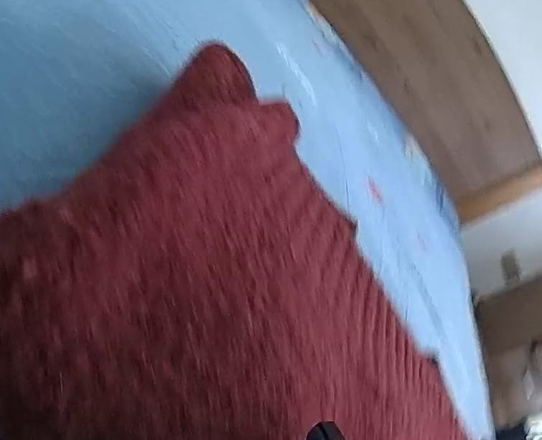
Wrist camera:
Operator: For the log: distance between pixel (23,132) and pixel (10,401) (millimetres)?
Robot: 131 millimeters.
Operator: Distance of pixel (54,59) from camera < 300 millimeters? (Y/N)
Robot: Y.
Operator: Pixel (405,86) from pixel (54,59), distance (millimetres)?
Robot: 1654 millimeters.
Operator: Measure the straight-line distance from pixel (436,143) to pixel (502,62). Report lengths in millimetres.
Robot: 482 millimeters.
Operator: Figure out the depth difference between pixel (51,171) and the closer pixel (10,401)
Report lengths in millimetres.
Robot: 92 millimeters.
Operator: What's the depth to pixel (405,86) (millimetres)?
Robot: 1663 millimeters.
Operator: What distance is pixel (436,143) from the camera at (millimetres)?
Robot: 1717 millimeters.
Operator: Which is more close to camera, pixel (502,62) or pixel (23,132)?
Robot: Pixel (23,132).
